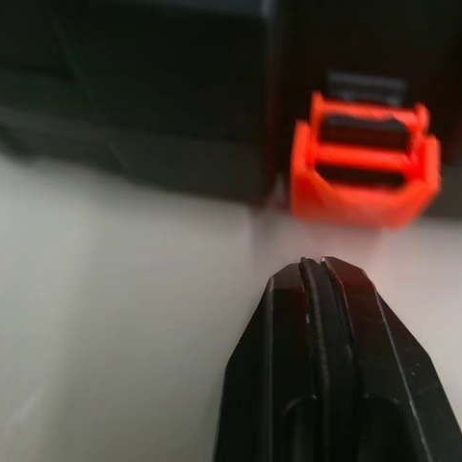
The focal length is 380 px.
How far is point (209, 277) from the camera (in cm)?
9.6
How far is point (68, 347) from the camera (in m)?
0.09
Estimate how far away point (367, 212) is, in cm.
7.6
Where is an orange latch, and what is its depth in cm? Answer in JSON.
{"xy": [365, 159], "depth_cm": 7.5}
